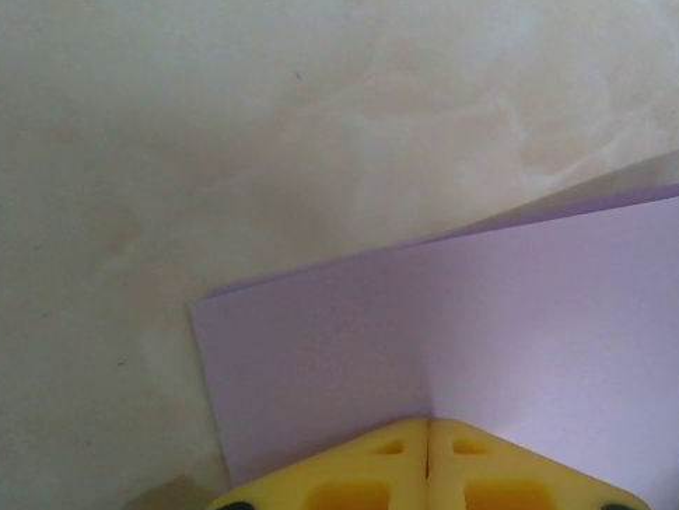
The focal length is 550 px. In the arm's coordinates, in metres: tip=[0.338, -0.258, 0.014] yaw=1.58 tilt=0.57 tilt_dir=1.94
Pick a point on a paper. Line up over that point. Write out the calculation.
Paper: pixel (550, 328)
Going straight down, the gripper lands at: (425, 445)
Error right in the picture ≈ 0.023 m
Error up in the picture ≈ 0.018 m
Picture right, in the arm's axes = (cos(yaw), sin(yaw)) = (cos(1.58), sin(1.58)) = (-0.009, 1.000)
Picture up, in the arm's axes = (-sin(yaw), cos(yaw)) = (-1.000, -0.009)
Move = error right · picture right + error up · picture up = 0.023 · (-0.009, 1.000) + 0.018 · (-1.000, -0.009) = (-0.018, 0.023) m
Target = tip + move = (0.338, -0.258) + (-0.018, 0.023) = (0.320, -0.235) m
Length of the move = √((-0.018)² + 0.023²) = 0.029 m
Lined up before moving (within 0.02 m)? 0.029 ≥ 0.02, so no
